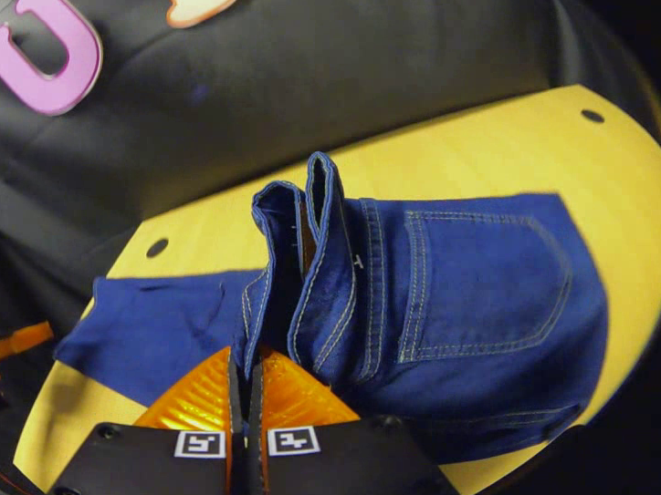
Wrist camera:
[INFO] distance from camera to the spot at (39,152): 0.359 m
[INFO] distance from camera to the spot at (11,214): 0.408 m
[INFO] distance from camera to the spot at (341,15): 0.305 m
[INFO] distance from camera to the spot at (335,417): 0.085 m
